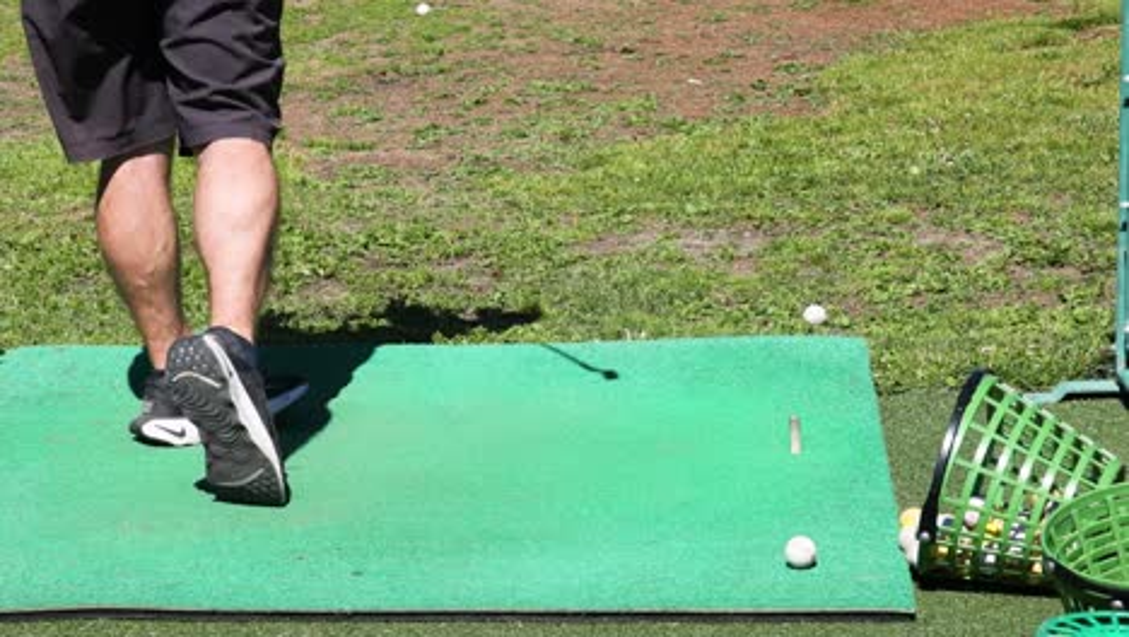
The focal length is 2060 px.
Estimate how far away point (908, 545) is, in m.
4.195
